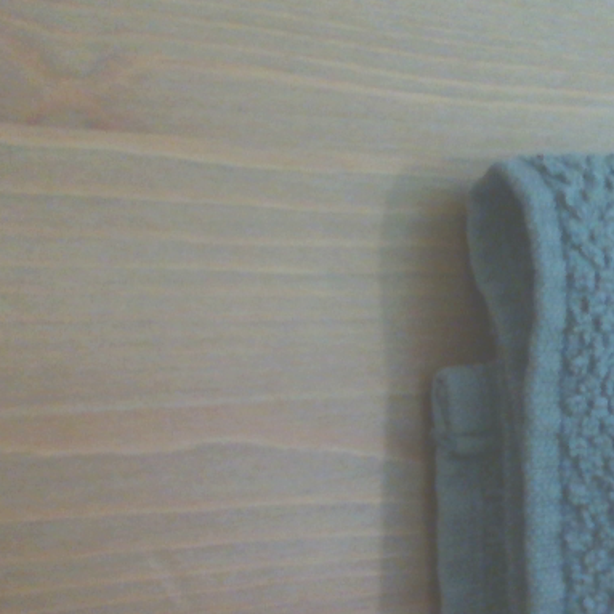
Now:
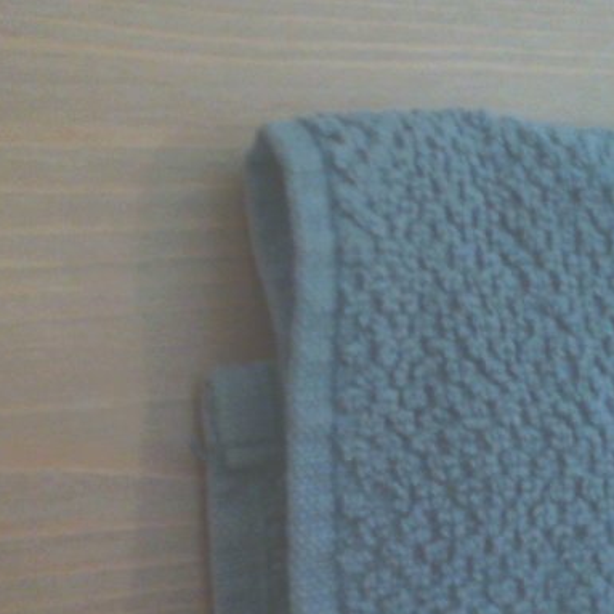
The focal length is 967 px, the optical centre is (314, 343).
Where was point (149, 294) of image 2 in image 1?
[390, 301]
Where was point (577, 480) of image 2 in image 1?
out of view
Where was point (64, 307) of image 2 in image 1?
[326, 309]
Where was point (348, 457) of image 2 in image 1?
[573, 453]
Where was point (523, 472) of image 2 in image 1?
out of view
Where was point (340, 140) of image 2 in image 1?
[566, 181]
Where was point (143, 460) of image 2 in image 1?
[385, 444]
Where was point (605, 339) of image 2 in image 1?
out of view
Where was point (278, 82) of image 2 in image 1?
[490, 121]
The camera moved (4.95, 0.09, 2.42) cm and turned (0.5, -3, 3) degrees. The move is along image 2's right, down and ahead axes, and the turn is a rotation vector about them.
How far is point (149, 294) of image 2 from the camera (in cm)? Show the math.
In image 1: (390, 301)
Lens distortion: small
Without the rotation = (390, 301) rotated by (-0.5, 3, -3) degrees = (439, 304)
Disparity in x = 439 - 149 = 290 px
Pixels from centre = 439 - 314 = 125 px
Depth = (focal length × move right - pixels from centre × move ahead) / disparity = (967 × 4.95 - 125 × 2.42) / 290 = (4786.65 - 302.5) / 290 = 4484.15 / 290 = 15.5 cm
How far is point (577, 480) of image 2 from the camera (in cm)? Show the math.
In image 1: out of view, so can't triangulate
Depth by eye ≈ 15.4 cm
